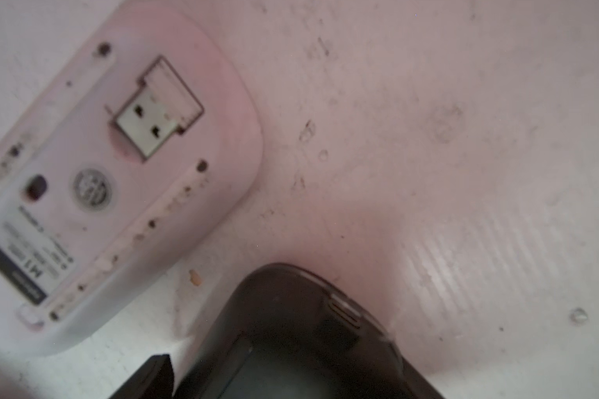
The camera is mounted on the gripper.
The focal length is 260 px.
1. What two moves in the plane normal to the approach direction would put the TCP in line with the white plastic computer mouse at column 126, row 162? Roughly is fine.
4 centimeters to the left, 7 centimeters up
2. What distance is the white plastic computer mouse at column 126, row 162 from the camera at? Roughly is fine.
7 centimeters
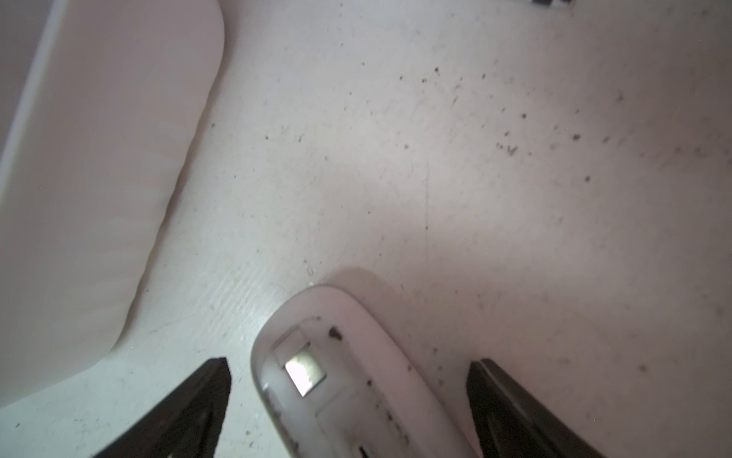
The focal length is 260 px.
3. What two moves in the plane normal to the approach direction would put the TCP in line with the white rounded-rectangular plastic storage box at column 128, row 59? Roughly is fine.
9 centimeters to the left, 10 centimeters up
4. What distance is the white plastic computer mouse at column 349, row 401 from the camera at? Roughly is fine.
9 centimeters
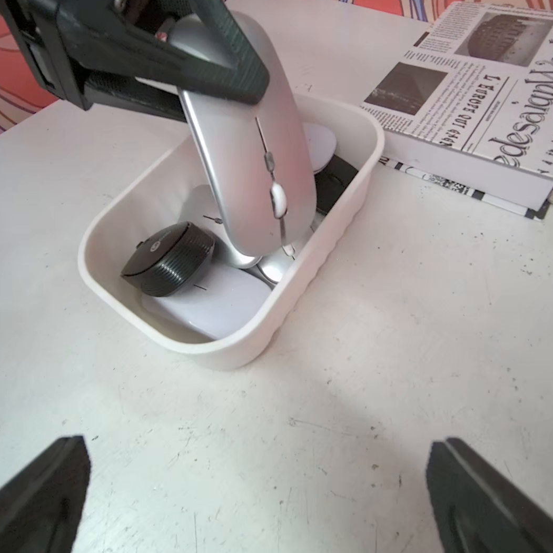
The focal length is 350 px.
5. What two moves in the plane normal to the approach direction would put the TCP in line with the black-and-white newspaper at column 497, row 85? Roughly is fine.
22 centimeters to the right, 7 centimeters up
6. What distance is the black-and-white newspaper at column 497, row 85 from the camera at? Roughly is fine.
34 centimeters
